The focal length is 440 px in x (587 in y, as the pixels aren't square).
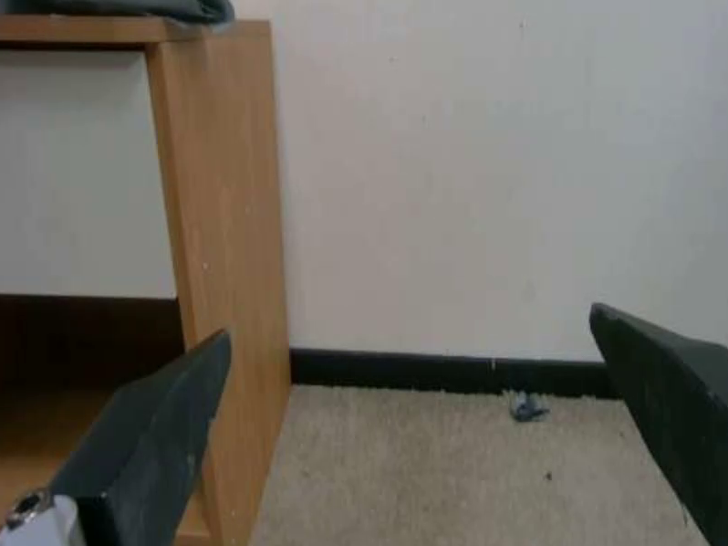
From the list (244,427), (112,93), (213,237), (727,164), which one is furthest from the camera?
(727,164)

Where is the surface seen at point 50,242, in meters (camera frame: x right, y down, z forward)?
(-0.266, -0.019, 0.380)

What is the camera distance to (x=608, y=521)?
599 mm

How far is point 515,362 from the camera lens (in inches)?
29.96

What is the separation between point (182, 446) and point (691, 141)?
2.588 feet

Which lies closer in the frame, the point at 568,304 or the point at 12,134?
the point at 12,134

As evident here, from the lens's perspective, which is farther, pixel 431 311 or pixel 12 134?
pixel 431 311

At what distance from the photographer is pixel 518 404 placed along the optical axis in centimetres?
75.5

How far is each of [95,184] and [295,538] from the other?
1.278 feet

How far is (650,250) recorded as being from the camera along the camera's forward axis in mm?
700

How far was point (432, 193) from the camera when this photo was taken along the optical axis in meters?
0.690

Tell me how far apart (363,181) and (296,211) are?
4.46 inches

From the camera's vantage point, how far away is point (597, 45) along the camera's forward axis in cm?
61.8

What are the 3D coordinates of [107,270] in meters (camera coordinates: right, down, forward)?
(-0.223, -0.001, 0.389)

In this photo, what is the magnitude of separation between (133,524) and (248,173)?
19.29 inches

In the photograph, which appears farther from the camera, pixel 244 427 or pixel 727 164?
pixel 727 164

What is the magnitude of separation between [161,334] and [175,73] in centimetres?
50.2

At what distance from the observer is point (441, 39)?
62.6 centimetres

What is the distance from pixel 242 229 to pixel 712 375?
1.613 feet

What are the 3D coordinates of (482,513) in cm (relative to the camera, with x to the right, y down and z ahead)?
(16.4, 25.0, 60.0)

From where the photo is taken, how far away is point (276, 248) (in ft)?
2.210

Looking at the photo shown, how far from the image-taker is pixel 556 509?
610 millimetres

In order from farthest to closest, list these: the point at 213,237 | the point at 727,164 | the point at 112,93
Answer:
the point at 727,164
the point at 213,237
the point at 112,93
